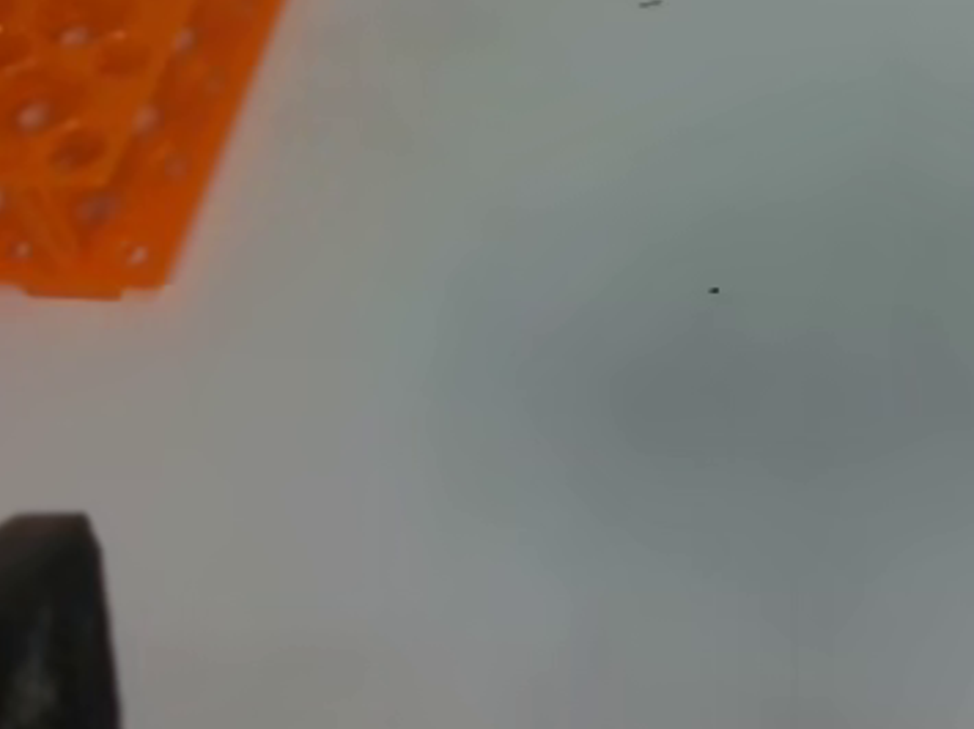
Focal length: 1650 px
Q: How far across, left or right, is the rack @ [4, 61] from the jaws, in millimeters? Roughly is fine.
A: 202 millimetres to the left
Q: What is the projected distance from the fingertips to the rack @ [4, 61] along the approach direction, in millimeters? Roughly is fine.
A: ~368 millimetres
